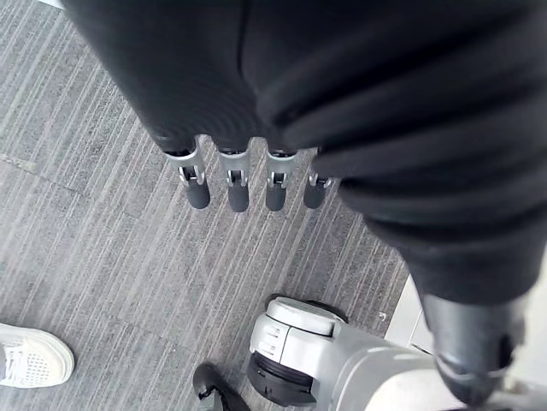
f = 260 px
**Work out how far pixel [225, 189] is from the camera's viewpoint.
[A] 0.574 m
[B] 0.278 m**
A

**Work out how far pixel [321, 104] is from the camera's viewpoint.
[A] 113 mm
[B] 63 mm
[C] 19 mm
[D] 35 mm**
B

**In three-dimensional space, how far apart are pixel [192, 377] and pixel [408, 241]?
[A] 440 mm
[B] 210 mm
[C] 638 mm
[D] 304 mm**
C

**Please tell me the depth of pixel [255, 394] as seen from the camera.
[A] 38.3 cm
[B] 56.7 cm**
B

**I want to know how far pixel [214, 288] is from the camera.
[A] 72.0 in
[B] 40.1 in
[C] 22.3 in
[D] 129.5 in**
C

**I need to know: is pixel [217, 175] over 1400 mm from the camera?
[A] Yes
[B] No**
B

